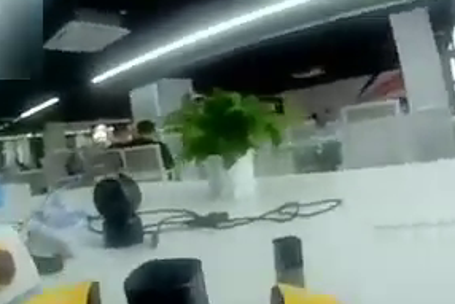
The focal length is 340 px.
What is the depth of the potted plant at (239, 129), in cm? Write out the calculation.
Physical span ≈ 26.1 cm
Opposite edges: (200, 163), (271, 104)
Span in pixels = √((271 - 200)² + (163 - 104)²) = 92 px
Distance = focal length × physical span / span in pixels = 340 × 26.1 / 92 = 96.5 cm
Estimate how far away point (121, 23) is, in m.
3.89
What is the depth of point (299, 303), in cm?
8.6
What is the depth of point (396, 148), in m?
1.19
